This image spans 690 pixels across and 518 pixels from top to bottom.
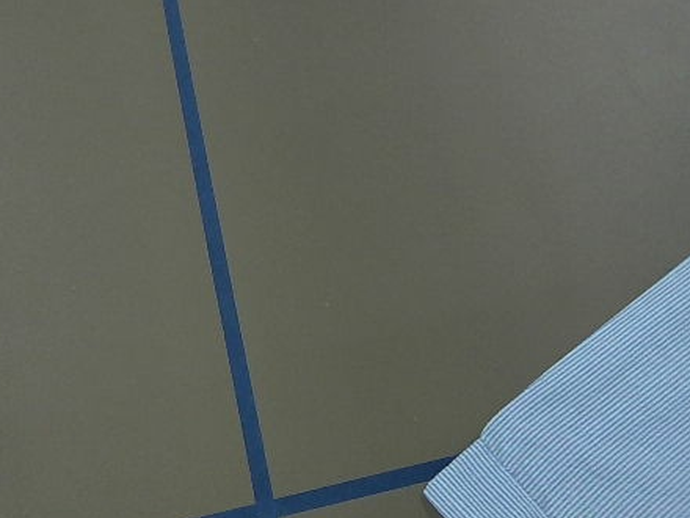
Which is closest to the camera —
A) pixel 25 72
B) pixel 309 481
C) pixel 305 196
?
pixel 309 481

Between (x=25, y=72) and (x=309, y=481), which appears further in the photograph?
(x=25, y=72)

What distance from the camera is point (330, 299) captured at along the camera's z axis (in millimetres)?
431

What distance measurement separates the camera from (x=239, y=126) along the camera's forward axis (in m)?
0.474

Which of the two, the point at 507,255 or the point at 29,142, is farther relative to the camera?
the point at 29,142

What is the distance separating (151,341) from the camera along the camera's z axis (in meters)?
0.425

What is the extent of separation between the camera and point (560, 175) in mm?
455

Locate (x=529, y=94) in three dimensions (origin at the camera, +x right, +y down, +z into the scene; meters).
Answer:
(0.119, -0.105, 0.476)

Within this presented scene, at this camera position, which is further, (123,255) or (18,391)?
(123,255)

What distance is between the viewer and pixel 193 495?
1.288 ft

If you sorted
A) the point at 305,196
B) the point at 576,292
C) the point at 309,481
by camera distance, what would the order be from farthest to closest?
1. the point at 305,196
2. the point at 576,292
3. the point at 309,481

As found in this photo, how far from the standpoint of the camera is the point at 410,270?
0.435 m

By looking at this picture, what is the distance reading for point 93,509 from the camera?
1.285 ft

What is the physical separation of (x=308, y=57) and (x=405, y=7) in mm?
76

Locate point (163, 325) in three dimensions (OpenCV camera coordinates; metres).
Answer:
(-0.106, 0.039, 0.428)

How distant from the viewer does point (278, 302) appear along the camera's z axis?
1.414ft

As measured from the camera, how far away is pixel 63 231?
0.451 m

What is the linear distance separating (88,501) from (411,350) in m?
0.197

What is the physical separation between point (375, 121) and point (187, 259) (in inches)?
5.82

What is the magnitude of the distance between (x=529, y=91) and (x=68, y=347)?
1.072ft

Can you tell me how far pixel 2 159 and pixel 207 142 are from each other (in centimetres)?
13.1

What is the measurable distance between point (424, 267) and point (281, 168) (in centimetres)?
11.0

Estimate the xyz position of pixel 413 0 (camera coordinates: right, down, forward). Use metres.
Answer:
(0.046, -0.174, 0.505)
